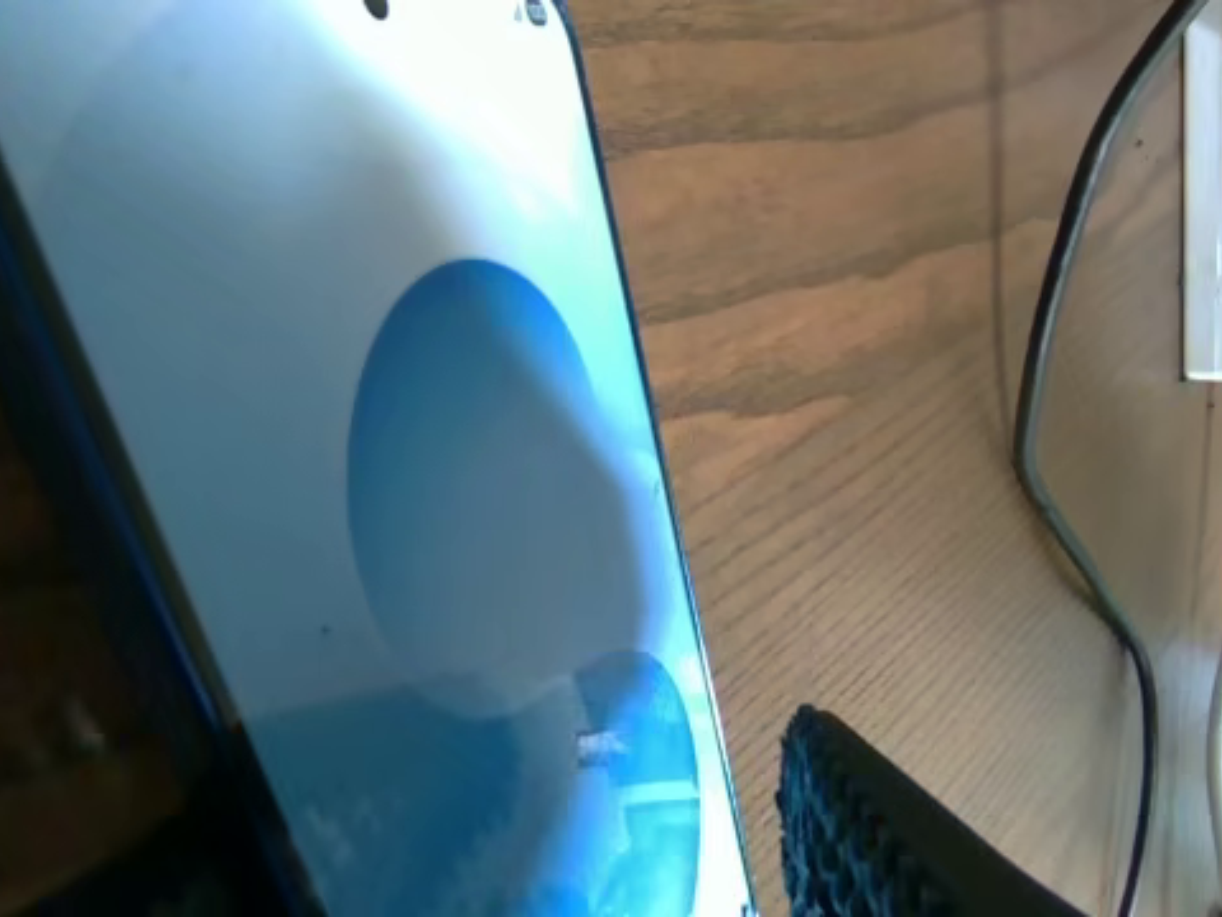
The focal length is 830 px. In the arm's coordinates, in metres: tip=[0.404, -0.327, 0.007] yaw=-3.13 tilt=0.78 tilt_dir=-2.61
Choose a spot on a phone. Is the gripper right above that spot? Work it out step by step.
Phone: pixel (258, 199)
Going straight down, the gripper lands at: (476, 704)
Offset right in the image ≈ -0.031 m
Offset up in the image ≈ 0.058 m
Image right, in the arm's axes = (cos(yaw), sin(yaw)) = (cos(-3.13), sin(-3.13)) = (-1.000, -0.012)
Image up, in the arm's axes = (-sin(yaw), cos(yaw)) = (0.012, -1.000)
Move = offset right × image right + offset up × image up = -0.031 × (-1.000, -0.012) + 0.058 × (0.012, -1.000) = (0.032, -0.058) m
Goal = tip + move = (0.404, -0.327) + (0.032, -0.058) = (0.436, -0.385) m
Distance to move = √(0.032² + (-0.058)²) = 0.066 m
Lined up (within 0.02 m)? 0.066 ≥ 0.02, so no
